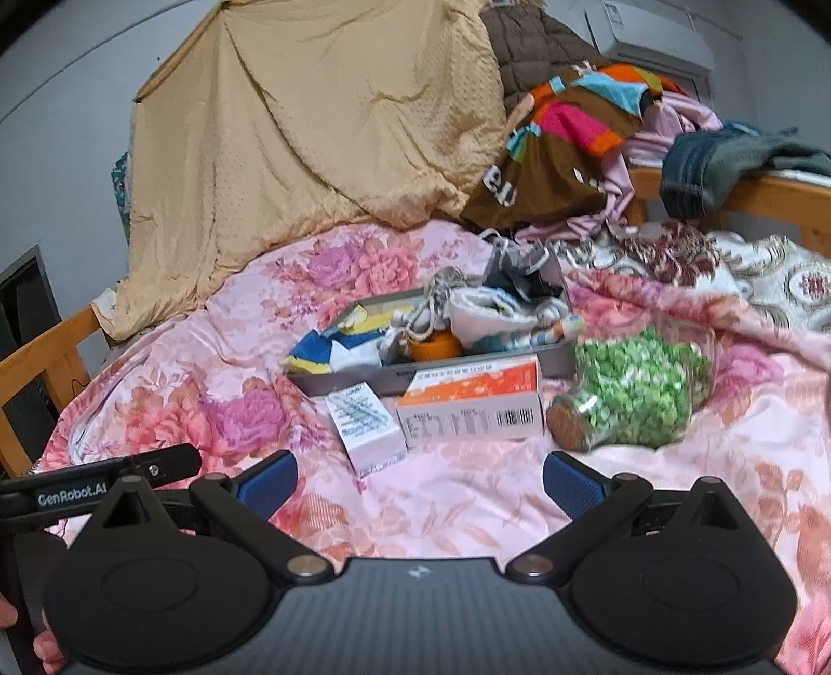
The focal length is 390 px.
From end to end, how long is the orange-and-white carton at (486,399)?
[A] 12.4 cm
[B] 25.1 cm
[A]

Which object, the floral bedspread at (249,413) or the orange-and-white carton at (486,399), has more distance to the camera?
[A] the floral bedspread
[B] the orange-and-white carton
[A]

